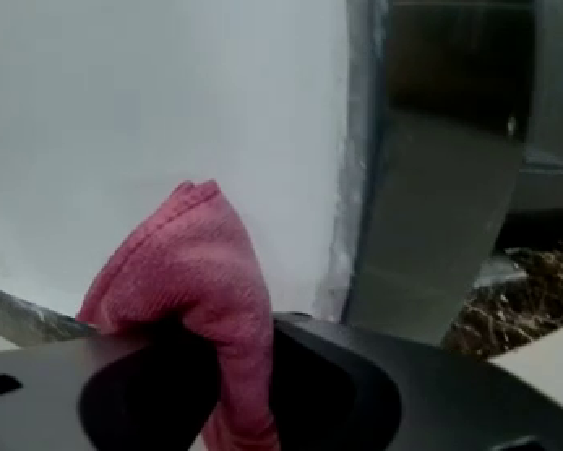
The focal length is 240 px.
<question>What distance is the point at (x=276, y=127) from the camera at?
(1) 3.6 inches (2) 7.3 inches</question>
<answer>1</answer>
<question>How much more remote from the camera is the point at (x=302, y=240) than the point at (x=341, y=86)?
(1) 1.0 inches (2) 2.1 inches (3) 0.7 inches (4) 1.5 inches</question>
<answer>4</answer>
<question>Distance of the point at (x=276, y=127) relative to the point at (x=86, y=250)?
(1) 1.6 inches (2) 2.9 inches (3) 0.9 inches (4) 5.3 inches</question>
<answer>4</answer>
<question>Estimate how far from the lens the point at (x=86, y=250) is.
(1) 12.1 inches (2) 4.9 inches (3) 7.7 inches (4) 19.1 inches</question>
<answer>2</answer>
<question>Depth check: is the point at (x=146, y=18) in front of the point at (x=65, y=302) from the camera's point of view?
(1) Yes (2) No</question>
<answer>1</answer>
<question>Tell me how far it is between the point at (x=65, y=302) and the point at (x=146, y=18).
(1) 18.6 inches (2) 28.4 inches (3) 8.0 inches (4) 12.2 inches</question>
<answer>3</answer>
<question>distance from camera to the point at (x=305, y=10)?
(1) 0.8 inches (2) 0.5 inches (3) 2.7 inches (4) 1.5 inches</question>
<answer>3</answer>
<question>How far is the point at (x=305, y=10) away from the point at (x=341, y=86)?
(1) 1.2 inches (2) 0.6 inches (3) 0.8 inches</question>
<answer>1</answer>
